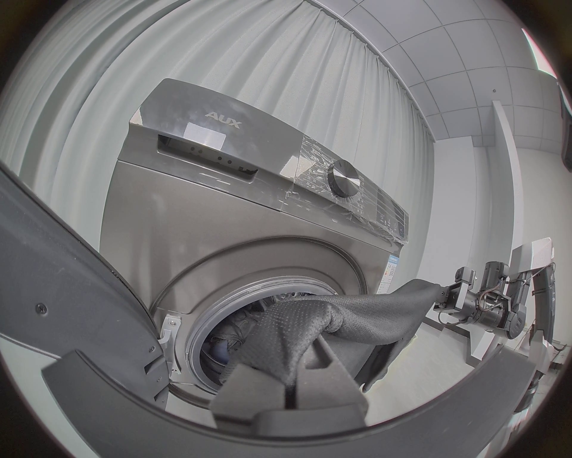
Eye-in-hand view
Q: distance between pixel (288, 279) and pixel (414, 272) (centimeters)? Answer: 225.5 cm
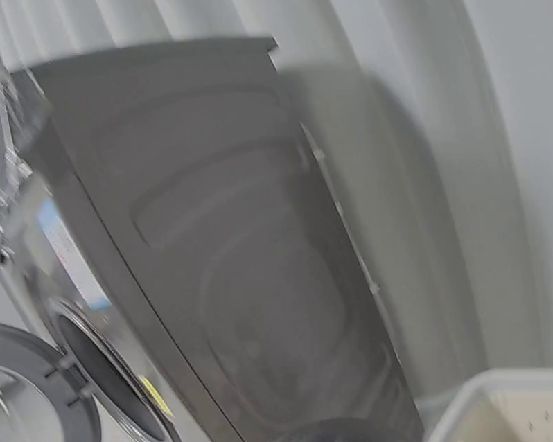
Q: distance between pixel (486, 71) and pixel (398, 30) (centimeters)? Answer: 16.7 cm
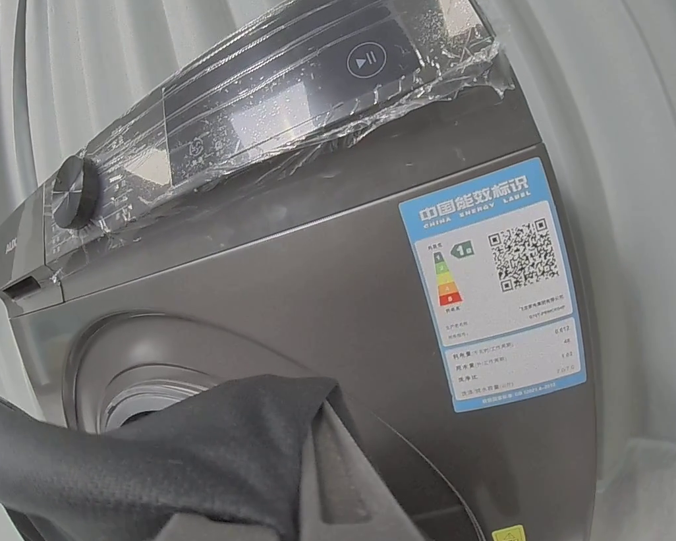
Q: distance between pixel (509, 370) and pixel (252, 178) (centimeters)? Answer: 16.0 cm
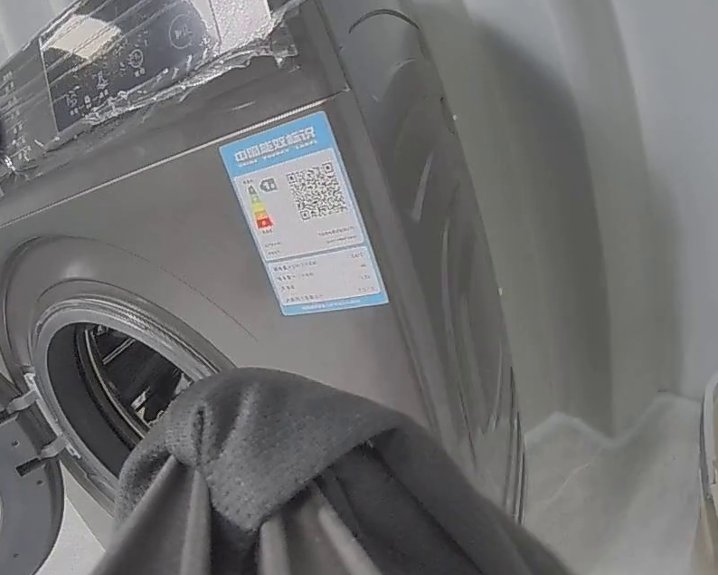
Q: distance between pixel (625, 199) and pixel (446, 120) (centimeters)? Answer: 35.8 cm
